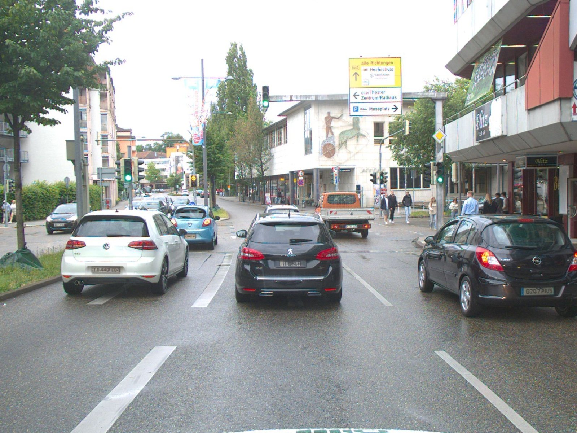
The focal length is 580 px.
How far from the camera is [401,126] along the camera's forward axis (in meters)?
40.7

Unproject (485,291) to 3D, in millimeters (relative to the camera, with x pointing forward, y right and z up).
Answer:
(7932, 2710, -990)

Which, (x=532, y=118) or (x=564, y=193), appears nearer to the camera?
(x=532, y=118)

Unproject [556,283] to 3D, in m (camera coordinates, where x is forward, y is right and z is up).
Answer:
(7.83, 3.66, -0.88)

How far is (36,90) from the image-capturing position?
12.3m

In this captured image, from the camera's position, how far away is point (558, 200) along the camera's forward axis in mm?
21451

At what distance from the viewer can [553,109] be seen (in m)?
13.4

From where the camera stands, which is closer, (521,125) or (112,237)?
(112,237)

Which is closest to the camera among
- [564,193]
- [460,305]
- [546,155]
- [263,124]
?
[460,305]

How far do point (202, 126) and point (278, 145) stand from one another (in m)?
32.4

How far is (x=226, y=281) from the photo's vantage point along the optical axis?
12325 millimetres

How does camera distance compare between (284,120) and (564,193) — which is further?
(284,120)

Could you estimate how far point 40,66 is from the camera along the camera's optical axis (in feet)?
38.3

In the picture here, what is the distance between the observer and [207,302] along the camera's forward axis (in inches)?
381

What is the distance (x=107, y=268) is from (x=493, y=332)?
620 cm

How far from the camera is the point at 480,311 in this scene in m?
8.07

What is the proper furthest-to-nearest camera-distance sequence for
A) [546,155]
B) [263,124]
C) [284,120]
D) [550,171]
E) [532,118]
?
[263,124] > [284,120] > [550,171] > [546,155] > [532,118]

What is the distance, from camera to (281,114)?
6379cm

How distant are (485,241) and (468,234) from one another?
391 millimetres

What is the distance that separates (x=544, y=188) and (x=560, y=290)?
16.4 meters

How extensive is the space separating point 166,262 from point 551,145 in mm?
10723

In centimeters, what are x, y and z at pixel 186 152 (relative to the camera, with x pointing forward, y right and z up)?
(4903, -848, 507)

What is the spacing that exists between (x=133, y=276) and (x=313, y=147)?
4619 cm
